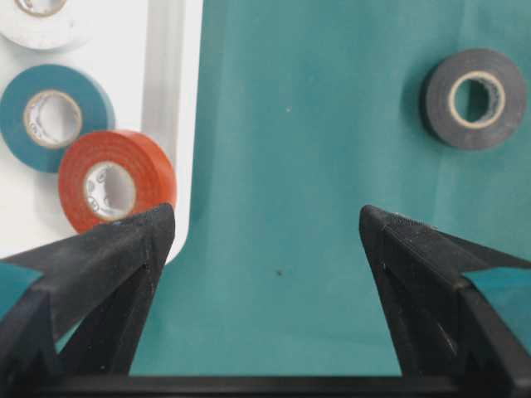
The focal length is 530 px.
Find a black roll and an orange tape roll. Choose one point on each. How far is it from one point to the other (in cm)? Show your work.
Black roll: at (487, 66), depth ≈ 34.6 cm
Orange tape roll: at (137, 182), depth ≈ 31.7 cm
Difference in the image plane ≈ 23.6 cm
Depth difference = 34.6 − 31.7 = 2.9 cm
Distance = √(difference in the image plane² + depth difference²) = √(23.6² + 2.9²) = 23.8 cm
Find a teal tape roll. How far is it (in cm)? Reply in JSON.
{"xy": [43, 84], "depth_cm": 34.0}
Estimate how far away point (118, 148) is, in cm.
31.6
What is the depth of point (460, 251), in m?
0.115
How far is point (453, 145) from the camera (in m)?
0.352
